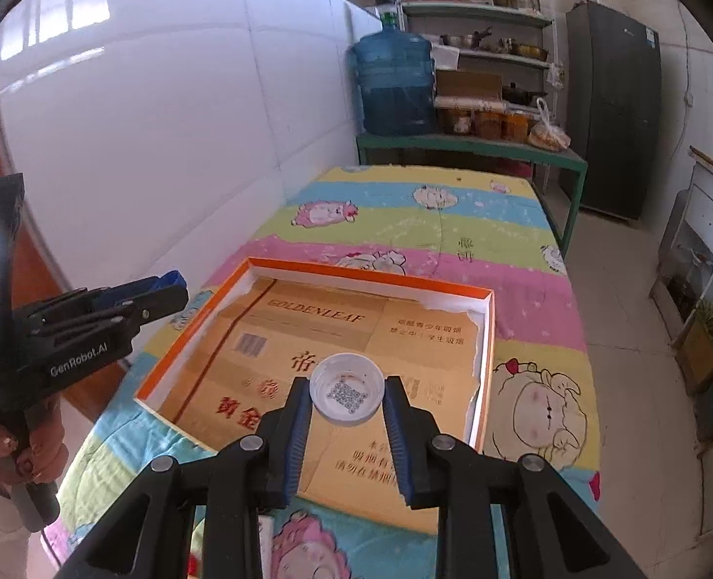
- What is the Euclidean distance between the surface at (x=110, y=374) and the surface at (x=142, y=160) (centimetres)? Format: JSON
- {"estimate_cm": 26.7}
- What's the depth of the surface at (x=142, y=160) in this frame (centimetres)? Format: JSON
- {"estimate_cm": 27.7}
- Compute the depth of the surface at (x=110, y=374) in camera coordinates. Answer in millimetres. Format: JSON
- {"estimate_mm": 266}
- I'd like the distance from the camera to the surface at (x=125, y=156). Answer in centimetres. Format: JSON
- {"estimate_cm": 25.2}
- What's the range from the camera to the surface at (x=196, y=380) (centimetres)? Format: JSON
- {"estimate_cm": 27.1}
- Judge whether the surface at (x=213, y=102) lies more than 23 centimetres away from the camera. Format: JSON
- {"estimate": true}
